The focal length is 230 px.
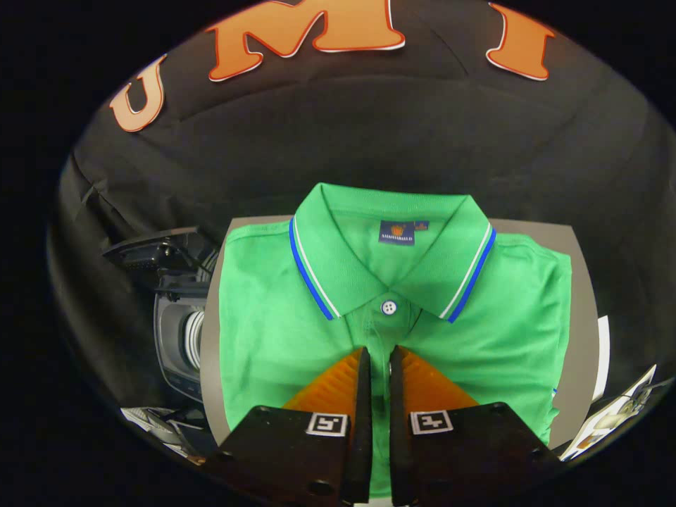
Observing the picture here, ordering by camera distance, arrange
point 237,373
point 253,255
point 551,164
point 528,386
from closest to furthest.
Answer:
point 528,386, point 237,373, point 253,255, point 551,164

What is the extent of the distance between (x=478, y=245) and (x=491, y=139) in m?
0.380

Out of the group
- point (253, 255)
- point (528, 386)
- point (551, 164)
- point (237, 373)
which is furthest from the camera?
point (551, 164)

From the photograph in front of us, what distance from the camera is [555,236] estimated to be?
178 mm

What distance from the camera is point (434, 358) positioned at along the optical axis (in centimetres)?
12.9

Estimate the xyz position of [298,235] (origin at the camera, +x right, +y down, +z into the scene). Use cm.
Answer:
(-3.4, -1.8, 19.5)

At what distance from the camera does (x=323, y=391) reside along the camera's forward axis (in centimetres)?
9.2

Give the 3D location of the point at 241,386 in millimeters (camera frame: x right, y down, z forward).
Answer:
(-84, 119, 138)

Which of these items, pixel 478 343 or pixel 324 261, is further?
pixel 324 261

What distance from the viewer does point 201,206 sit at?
2.111ft

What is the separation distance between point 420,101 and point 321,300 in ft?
1.342

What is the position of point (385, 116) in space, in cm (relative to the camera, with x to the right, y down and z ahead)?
(7.4, -29.8, 34.6)

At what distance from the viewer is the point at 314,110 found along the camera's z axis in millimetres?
344

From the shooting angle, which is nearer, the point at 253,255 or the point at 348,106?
the point at 253,255

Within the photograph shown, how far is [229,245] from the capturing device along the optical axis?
0.209 m

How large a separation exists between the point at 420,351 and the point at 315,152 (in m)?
0.468

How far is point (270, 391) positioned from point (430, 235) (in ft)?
0.655

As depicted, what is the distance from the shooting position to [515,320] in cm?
13.0

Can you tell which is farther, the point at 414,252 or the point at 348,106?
the point at 348,106

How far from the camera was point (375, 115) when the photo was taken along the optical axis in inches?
13.70

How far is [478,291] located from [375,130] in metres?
0.392

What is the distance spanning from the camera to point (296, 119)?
366 millimetres

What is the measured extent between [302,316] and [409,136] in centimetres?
42.5
